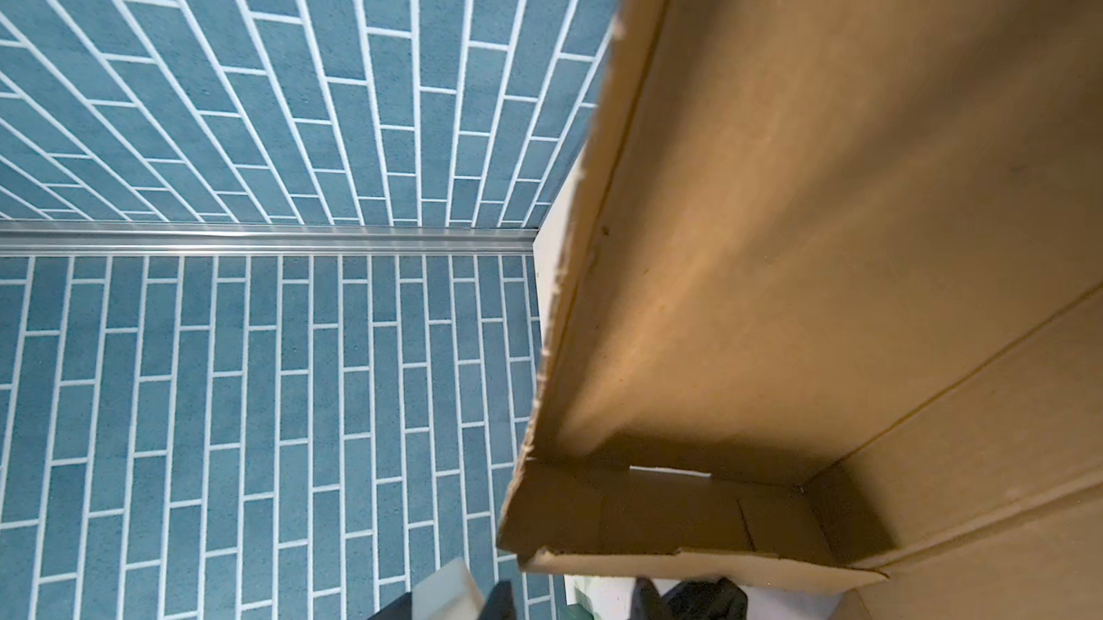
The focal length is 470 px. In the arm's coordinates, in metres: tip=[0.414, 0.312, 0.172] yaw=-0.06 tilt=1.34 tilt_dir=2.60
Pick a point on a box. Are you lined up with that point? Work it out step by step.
Box: at (879, 369)
Spot straight below the gripper: (1052, 523)
Error right in the image ≈ -0.029 m
Error up in the image ≈ 0.040 m
Image right, in the arm's axes = (cos(yaw), sin(yaw)) = (cos(-0.06), sin(-0.06)) = (0.998, -0.060)
Image up, in the arm's axes = (-sin(yaw), cos(yaw)) = (0.060, 0.998)
Move = error right × image right + error up × image up = -0.029 × (0.998, -0.060) + 0.040 × (0.060, 0.998) = (-0.027, 0.042) m
New position = tip + move = (0.414, 0.312) + (-0.027, 0.042) = (0.387, 0.354) m
Distance to move = √((-0.027)² + 0.042²) = 0.050 m
Lined up (within 0.02 m)? 0.050 ≥ 0.02, so no
